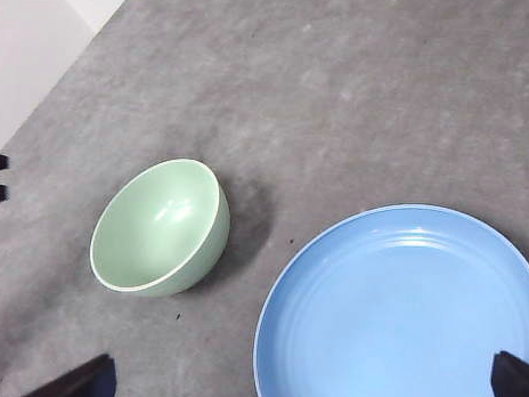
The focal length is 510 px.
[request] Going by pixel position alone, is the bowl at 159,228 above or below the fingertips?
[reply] Above
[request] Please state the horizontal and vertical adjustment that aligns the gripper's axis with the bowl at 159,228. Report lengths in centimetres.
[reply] Left: 14.2 centimetres / down: 9.5 centimetres
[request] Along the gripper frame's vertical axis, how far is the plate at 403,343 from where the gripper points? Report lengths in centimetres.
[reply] Down: 11.8 centimetres
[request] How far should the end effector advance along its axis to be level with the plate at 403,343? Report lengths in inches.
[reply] Approx. 7.9 inches
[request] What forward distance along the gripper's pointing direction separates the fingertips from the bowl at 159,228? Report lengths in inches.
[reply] Approx. 14.7 inches
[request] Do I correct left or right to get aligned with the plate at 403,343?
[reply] Right
